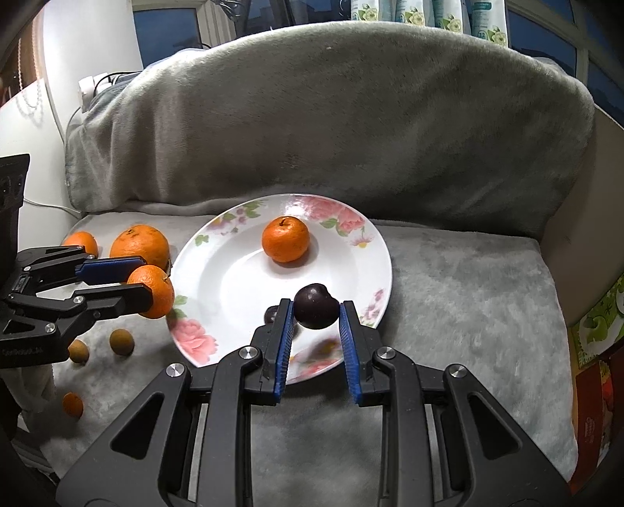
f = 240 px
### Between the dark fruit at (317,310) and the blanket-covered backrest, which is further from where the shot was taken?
The blanket-covered backrest.

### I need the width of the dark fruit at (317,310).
21 mm.

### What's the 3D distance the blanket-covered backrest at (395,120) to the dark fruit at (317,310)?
157 mm.

